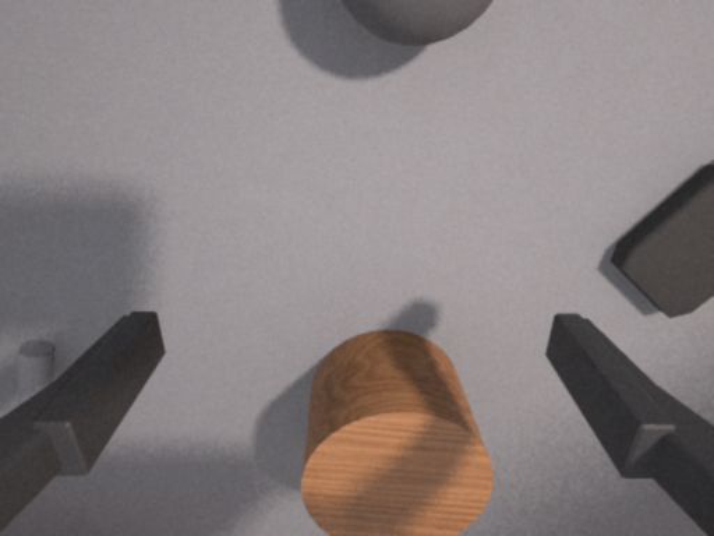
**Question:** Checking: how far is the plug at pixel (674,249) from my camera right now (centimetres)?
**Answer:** 14.5 centimetres

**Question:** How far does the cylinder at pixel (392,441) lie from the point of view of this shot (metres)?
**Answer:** 0.129 metres

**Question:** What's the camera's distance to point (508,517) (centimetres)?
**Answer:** 20.7 centimetres

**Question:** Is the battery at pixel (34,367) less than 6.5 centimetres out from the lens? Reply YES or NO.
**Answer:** NO

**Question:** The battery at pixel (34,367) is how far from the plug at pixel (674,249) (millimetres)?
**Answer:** 220 millimetres

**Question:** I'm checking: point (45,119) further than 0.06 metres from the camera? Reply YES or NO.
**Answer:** YES

